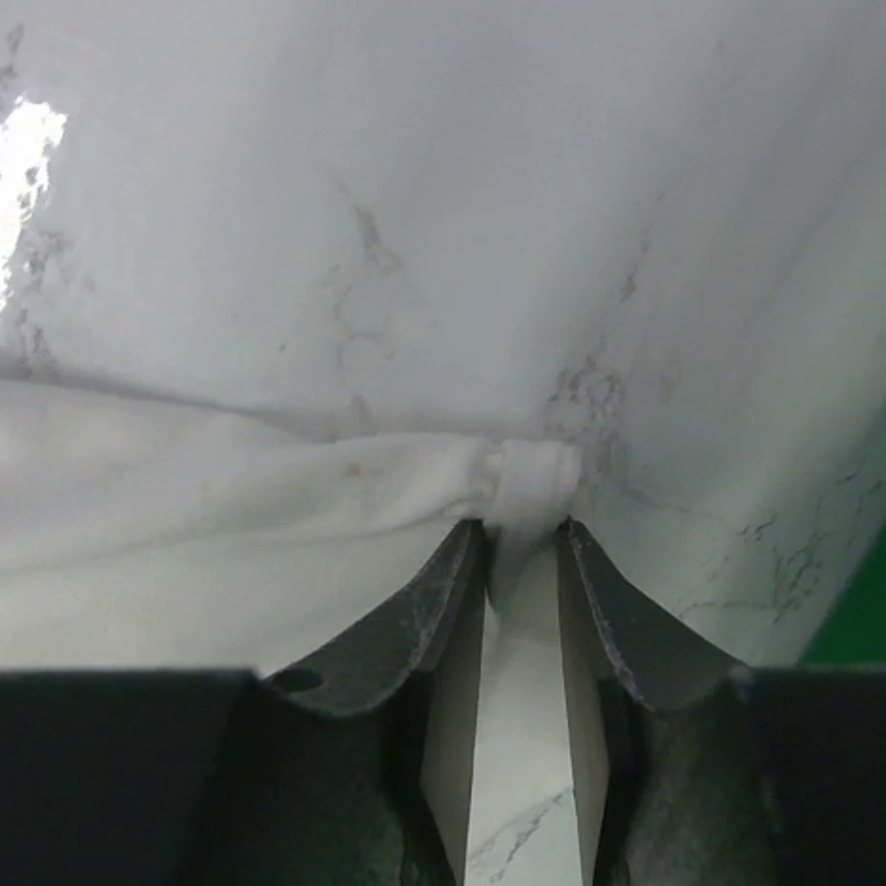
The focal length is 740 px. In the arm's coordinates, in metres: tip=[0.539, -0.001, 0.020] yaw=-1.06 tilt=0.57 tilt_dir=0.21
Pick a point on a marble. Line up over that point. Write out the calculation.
Marble: pixel (710, 231)
Spot straight below the gripper: (517, 532)
Error right in the picture ≈ 0.039 m
Error up in the picture ≈ 0.059 m
Picture right, in the arm's axes = (cos(yaw), sin(yaw)) = (cos(-1.06), sin(-1.06)) = (0.489, -0.872)
Picture up, in the arm's axes = (-sin(yaw), cos(yaw)) = (0.872, 0.489)
Move = error right × picture right + error up × picture up = 0.039 × (0.489, -0.872) + 0.059 × (0.872, 0.489) = (0.071, -0.005) m
Goal = tip + move = (0.539, -0.001) + (0.071, -0.005) = (0.610, -0.006) m
Distance to move = √(0.071² + (-0.005)²) = 0.071 m
Already lined up (within 0.02 m)? 0.071 ≥ 0.02, so no
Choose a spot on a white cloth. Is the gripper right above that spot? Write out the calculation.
White cloth: pixel (108, 531)
Spot straight below the gripper: (517, 532)
Error right in the picture ≈ -0.075 m
Error up in the picture ≈ 0.009 m
Picture right, in the arm's axes = (cos(yaw), sin(yaw)) = (cos(-1.06), sin(-1.06)) = (0.489, -0.872)
Picture up, in the arm's axes = (-sin(yaw), cos(yaw)) = (0.872, 0.489)
Move = error right × picture right + error up × picture up = -0.075 × (0.489, -0.872) + 0.009 × (0.872, 0.489) = (-0.029, 0.070) m
Goal = tip + move = (0.539, -0.001) + (-0.029, 0.070) = (0.510, 0.069) m
Distance to move = √((-0.029)² + 0.070²) = 0.076 m
Lined up (within 0.02 m)? 0.076 ≥ 0.02, so no
